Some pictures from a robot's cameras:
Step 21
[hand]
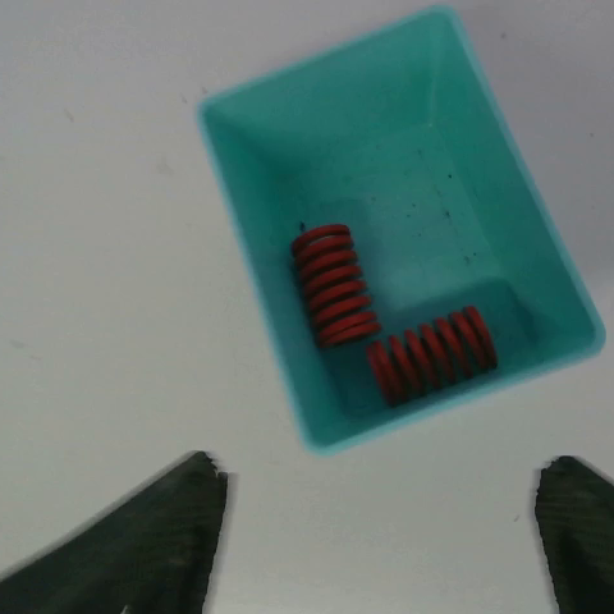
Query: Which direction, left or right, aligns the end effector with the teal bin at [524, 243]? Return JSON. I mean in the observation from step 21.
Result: {"estimate": "right"}
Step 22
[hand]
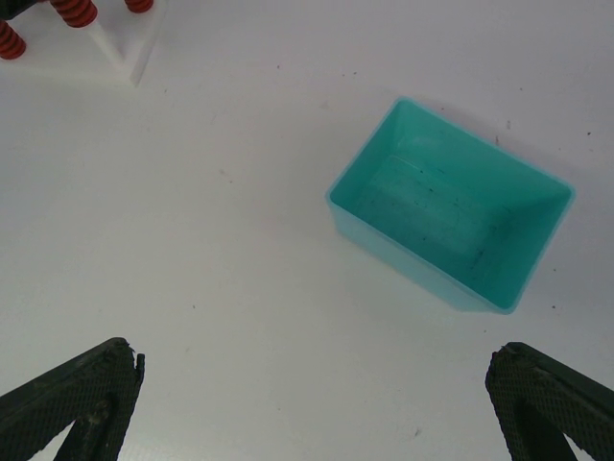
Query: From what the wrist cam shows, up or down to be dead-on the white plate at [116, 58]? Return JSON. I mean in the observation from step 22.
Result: {"estimate": "up"}
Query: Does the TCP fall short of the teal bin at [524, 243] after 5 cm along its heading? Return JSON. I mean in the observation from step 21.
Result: {"estimate": true}
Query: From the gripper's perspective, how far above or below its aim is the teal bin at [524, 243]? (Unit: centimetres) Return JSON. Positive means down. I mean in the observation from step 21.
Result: {"down_cm": -0.7}
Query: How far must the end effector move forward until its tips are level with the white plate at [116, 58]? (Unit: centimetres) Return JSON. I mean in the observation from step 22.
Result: {"estimate_cm": 35.6}
